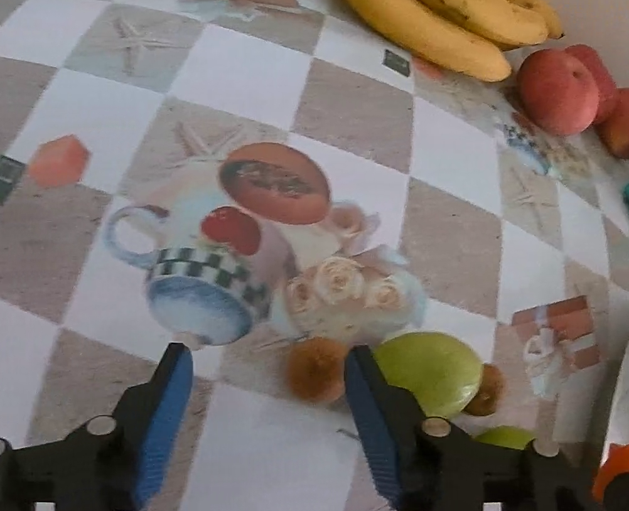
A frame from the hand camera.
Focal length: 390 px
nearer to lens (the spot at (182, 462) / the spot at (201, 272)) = spot at (182, 462)
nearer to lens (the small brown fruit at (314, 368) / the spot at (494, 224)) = small brown fruit at (314, 368)
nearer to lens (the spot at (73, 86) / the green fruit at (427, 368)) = green fruit at (427, 368)
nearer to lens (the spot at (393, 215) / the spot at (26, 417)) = spot at (26, 417)
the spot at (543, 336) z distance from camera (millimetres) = 200
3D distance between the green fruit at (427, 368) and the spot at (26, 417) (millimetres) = 156
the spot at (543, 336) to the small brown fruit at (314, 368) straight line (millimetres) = 153
